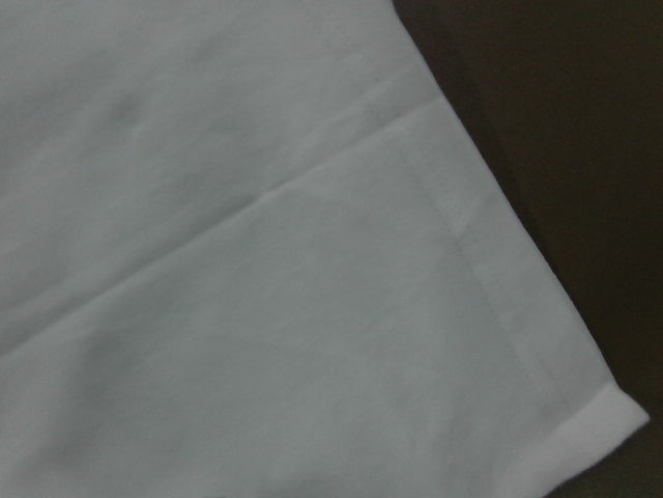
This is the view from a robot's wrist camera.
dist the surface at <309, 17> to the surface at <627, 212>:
5 in
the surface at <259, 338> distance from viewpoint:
6 in
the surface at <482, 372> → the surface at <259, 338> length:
3 in
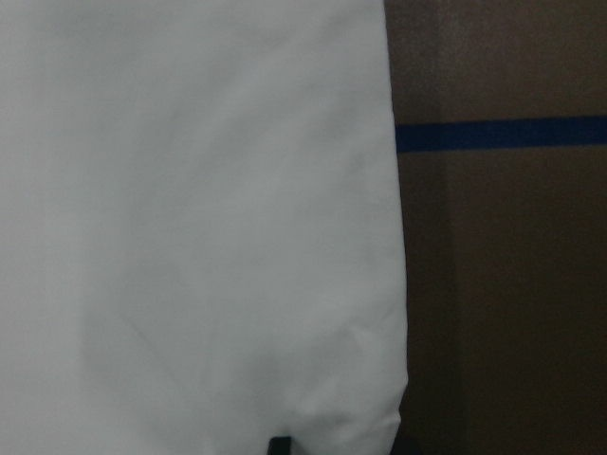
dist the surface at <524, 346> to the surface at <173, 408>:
5 in
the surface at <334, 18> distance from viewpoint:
6 in
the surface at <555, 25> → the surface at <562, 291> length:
4 in
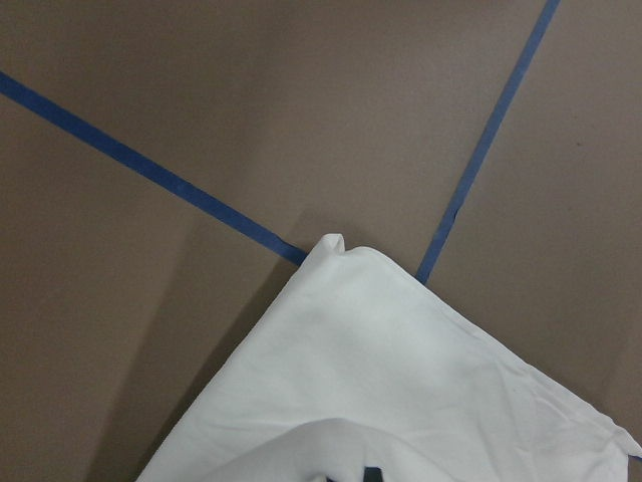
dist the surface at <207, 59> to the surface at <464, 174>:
7 in
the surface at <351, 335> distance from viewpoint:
11 in
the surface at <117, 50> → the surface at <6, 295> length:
6 in
